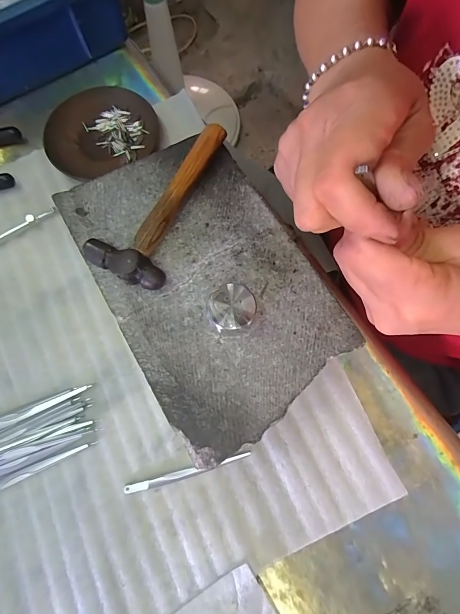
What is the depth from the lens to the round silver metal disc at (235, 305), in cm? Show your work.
Edge pixels: (232, 283), (232, 331)
Real span across the line of sight ≈ 3.5 cm
Span in the image = 331 - 283 = 48 px
Focal length ≈ 340 px
Depth = focal length · real span / span in the image = 340 · 3.5 / 48 = 24.8 cm
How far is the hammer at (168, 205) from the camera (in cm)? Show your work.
Edge pixels: (87, 261), (225, 130)
Real span across the line of sight ≈ 15.2 cm
Span in the image = √((225 - 87)² + (261 - 130)²) = 190 px
Depth = focal length · real span / span in the image = 340 · 15.2 / 190 = 27.2 cm
